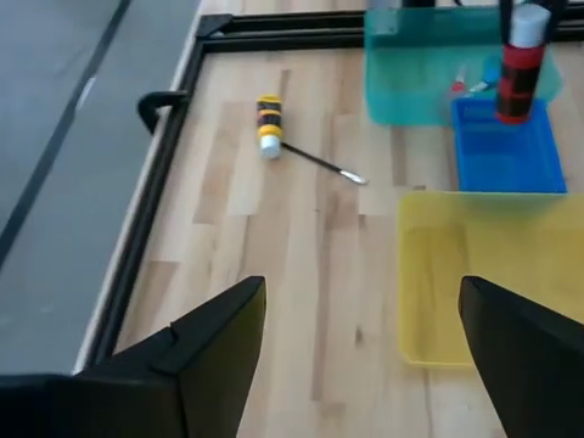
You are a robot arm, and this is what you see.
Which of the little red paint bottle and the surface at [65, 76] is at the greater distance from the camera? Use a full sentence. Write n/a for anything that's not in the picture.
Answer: Given the little red paint bottle and the surface at [65, 76], the farther one from the lens is the surface at [65, 76].
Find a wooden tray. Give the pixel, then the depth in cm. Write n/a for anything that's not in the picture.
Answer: n/a
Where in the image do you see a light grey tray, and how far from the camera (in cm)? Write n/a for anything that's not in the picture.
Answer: n/a
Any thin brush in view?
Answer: Yes.
